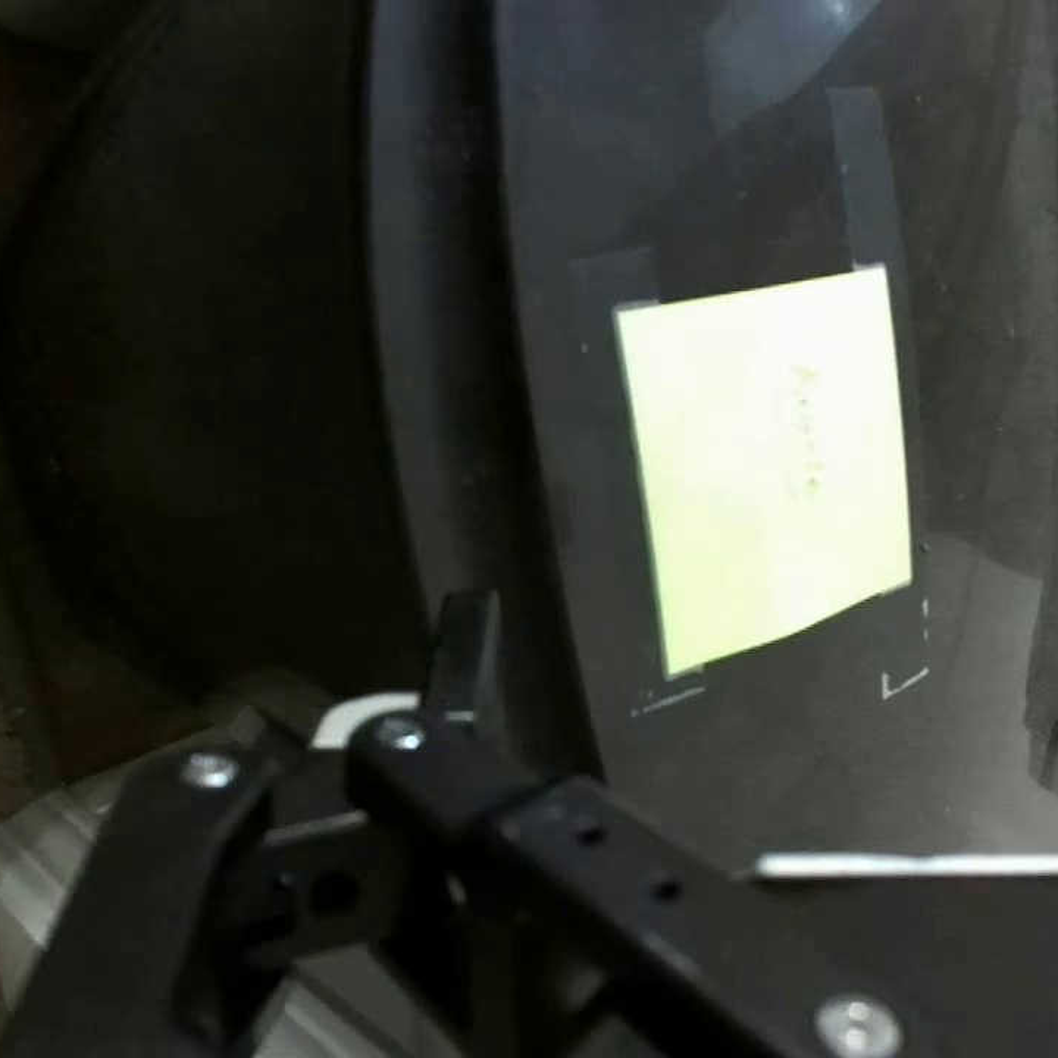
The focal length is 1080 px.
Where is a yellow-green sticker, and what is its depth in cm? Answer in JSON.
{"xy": [757, 365], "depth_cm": 22.6}
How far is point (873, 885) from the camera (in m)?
0.096
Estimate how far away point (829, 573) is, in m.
0.245
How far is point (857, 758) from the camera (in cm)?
26.2
